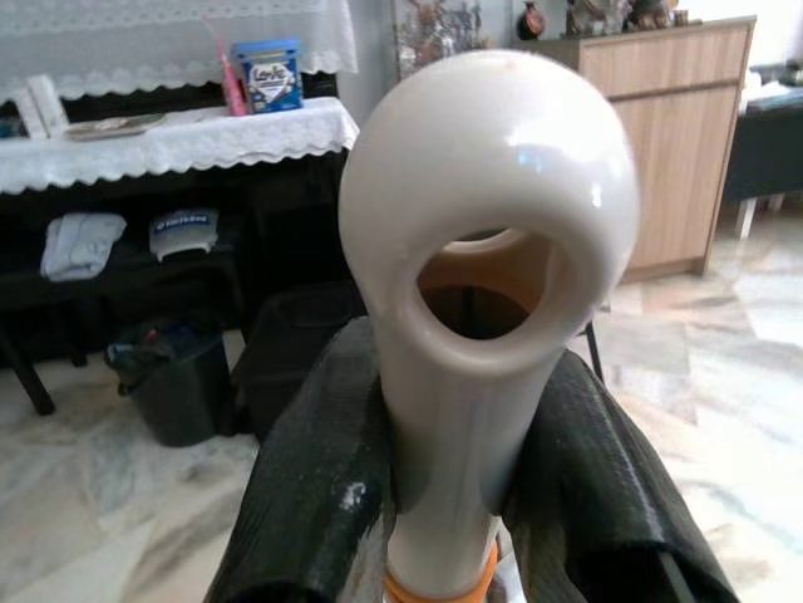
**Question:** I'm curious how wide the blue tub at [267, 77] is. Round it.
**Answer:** Edge to edge, the blue tub at [267, 77] spans 0.14 meters.

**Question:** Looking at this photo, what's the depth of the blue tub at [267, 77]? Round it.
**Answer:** The blue tub at [267, 77] has a depth from the camera of 1.24 meters.

